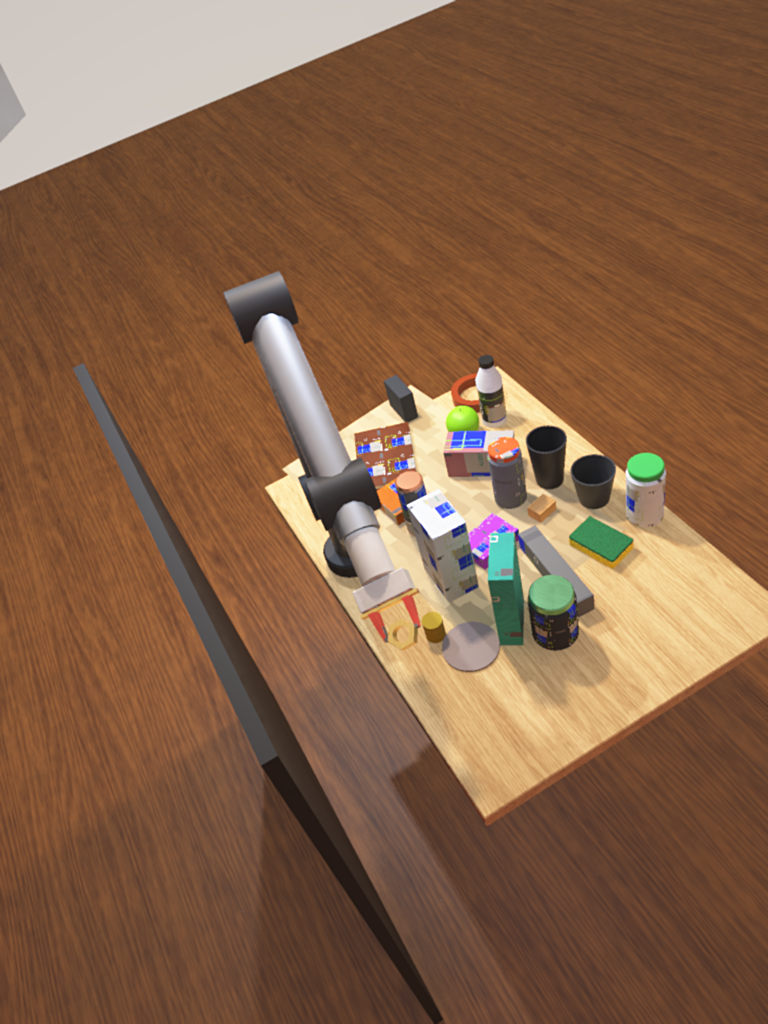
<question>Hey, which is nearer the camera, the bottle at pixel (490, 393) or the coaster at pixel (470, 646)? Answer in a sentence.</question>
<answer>The coaster is closer to the camera.</answer>
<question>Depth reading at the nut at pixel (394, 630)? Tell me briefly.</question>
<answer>Somewhere near 1.2 m.</answer>
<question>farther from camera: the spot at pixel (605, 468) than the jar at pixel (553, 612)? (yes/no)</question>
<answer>Yes.</answer>
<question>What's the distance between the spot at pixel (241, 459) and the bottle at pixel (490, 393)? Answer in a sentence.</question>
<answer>My estimate is 1.4 m.</answer>
